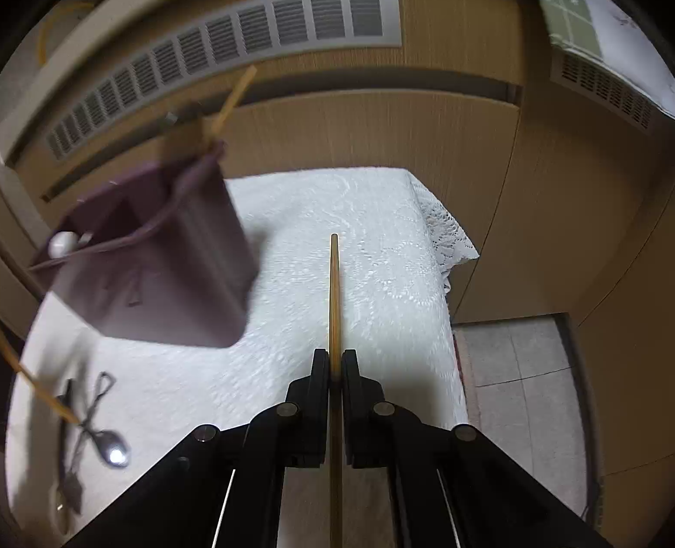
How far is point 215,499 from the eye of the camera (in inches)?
1.72

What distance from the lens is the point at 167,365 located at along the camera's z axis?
0.16 m

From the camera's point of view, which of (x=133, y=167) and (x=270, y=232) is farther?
(x=133, y=167)

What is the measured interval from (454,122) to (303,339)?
0.935 ft

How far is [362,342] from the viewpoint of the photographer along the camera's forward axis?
161mm

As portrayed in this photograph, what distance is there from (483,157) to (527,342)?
0.65 meters

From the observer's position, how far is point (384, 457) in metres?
0.06

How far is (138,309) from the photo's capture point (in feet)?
0.42

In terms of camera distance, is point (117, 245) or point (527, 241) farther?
point (527, 241)

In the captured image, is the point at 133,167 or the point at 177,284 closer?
the point at 177,284

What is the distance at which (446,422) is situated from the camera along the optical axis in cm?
12.3

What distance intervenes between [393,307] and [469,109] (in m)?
0.25

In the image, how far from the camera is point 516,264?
432 millimetres

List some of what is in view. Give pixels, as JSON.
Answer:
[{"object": "thin bamboo chopstick", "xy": [335, 271]}]

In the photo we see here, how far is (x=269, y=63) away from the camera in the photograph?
21.2cm

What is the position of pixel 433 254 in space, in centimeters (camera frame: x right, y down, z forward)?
(7.9, -1.6, 20.9)

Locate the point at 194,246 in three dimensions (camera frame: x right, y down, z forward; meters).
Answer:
(-0.069, -0.014, 0.115)

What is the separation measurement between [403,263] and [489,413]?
612 mm
